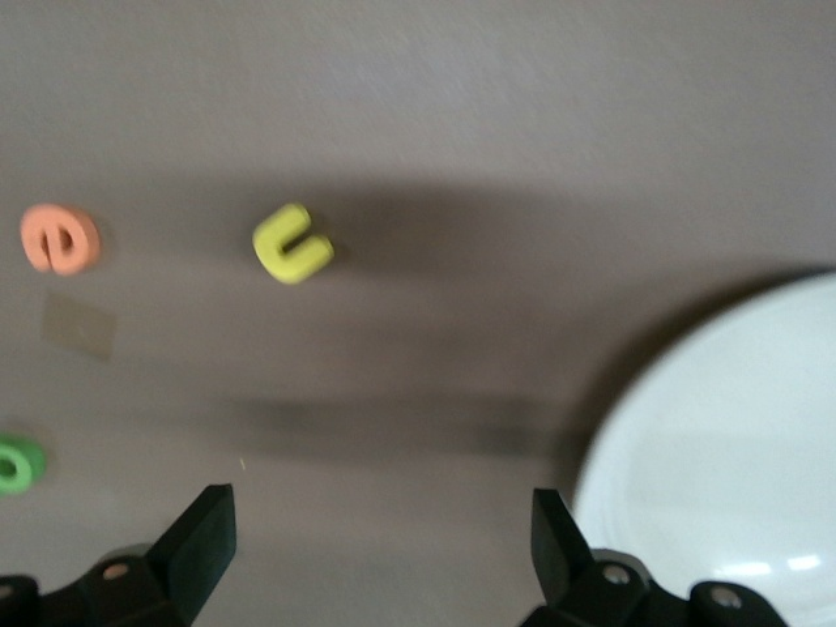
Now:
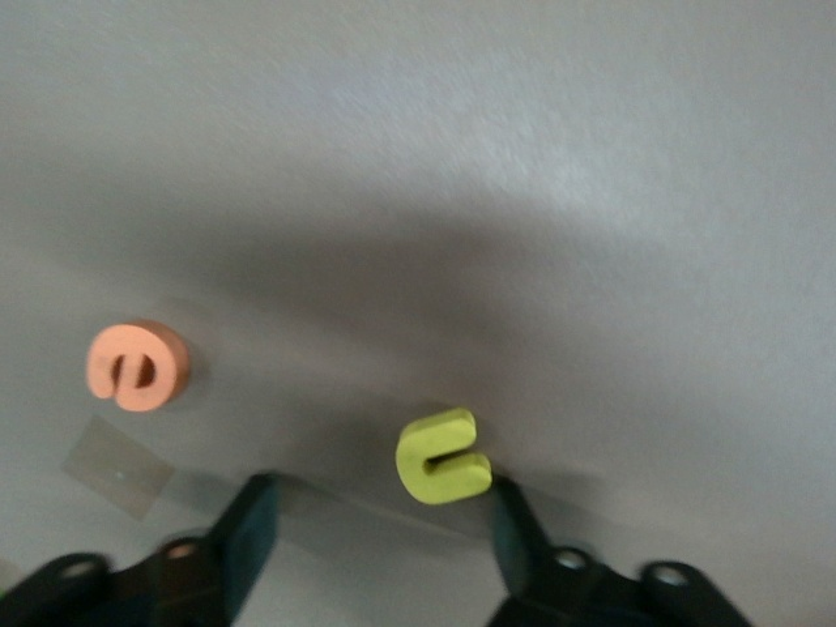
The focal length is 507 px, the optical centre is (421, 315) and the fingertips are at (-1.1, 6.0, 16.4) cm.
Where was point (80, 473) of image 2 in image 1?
[53, 337]
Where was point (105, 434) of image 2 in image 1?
[60, 305]
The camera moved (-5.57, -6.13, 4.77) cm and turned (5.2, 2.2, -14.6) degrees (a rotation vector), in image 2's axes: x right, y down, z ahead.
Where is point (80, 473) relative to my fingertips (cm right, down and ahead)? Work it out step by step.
Match in image 1: (53, 337)
Lens distortion: small
With the camera's turn undone = (53, 337) rotated by (-5.2, -2.2, 14.6) degrees = (23, 285)
Parallax in y = 285 - 473 = -188 px
Pixels from centre = 285 - 315 = -30 px
Depth = (focal length * move down - pixels from centre * move ahead) / parallax = (507 * (-6.13) - (-30) * 4.77) / (-188) = (-3107.91 - (-143.1)) / (-188) = -2964.81 / (-188) = 15.8 cm
Right of the camera ~ -10.8 cm
Down from the camera ~ 5.0 cm
Offset = (right, down, depth) - fingertips = (-10.8, 5.0, 15.8) - (-1.1, 6.0, 16.4) = (-9.7, -1.0, -0.6) cm
If I closed now, would that point be between the fingertips? no
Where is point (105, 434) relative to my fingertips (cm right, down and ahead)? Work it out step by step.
Match in image 1: (60, 305)
Lens distortion: small
With the camera's turn undone = (60, 305) rotated by (-5.2, -2.2, 14.6) degrees = (41, 256)
Parallax in y = 256 - 434 = -178 px
Pixels from centre = 256 - 315 = -59 px
Depth = (focal length * move down - pixels from centre * move ahead) / parallax = (507 * (-6.13) - (-59) * 4.77) / (-178) = (-3107.91 - (-281.43)) / (-178) = -2826.48 / (-178) = 15.9 cm
Right of the camera = (x - centre x) * depth / focal length = (105 - 421) * 15.9 / 507 = -9.9 cm
Down from the camera = (y - centre y) * depth / focal length = (434 - 315) * 15.9 / 507 = 3.7 cm
Offset = (right, down, depth) - fingertips = (-9.9, 3.7, 15.9) - (-1.1, 6.0, 16.4) = (-8.8, -2.3, -0.5) cm
If I closed now, would that point be between the fingertips? no
